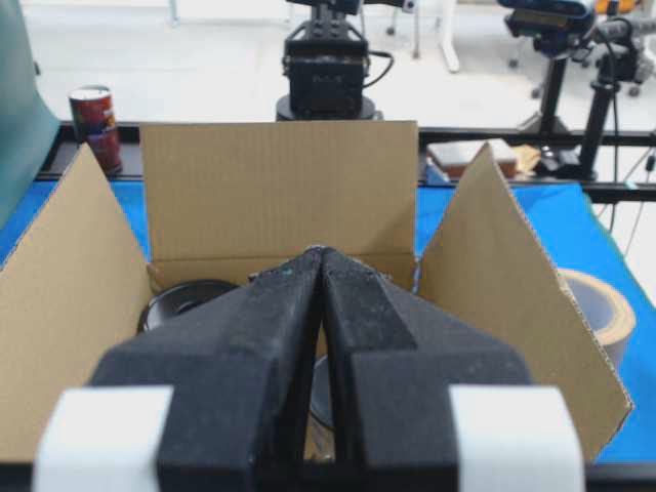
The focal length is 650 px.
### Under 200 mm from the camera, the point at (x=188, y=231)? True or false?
False

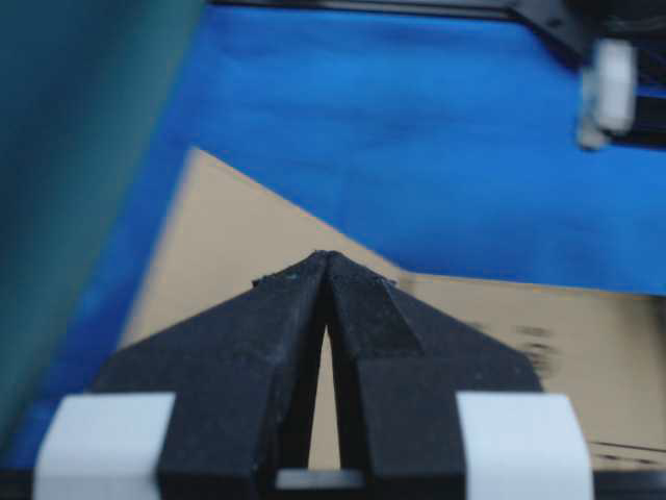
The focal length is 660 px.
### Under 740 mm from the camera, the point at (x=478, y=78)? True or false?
True

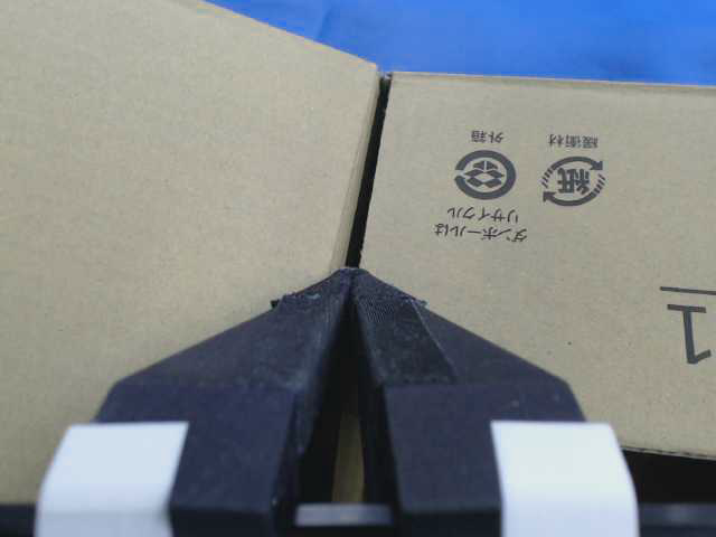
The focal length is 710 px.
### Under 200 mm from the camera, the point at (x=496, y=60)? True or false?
False

